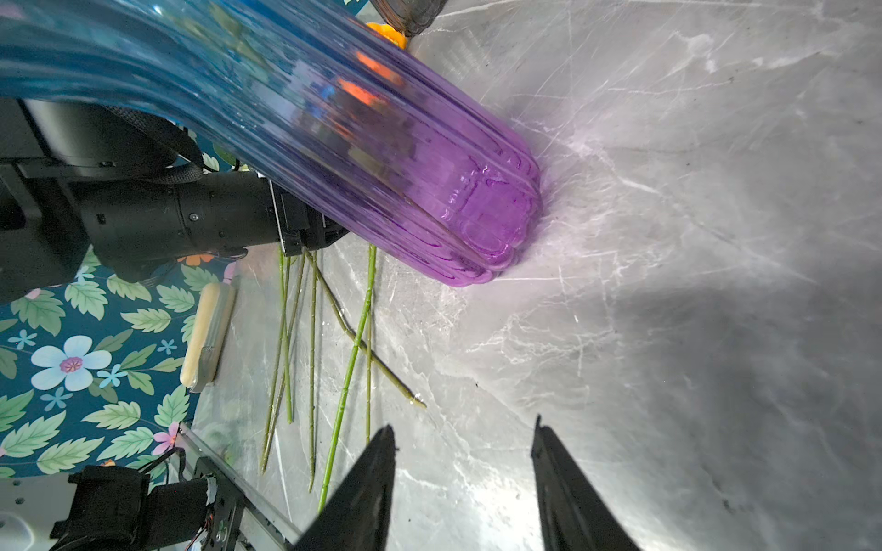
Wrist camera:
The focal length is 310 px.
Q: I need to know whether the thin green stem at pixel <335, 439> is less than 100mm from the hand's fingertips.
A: No
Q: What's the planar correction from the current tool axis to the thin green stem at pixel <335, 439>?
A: Left by 114mm, down by 175mm
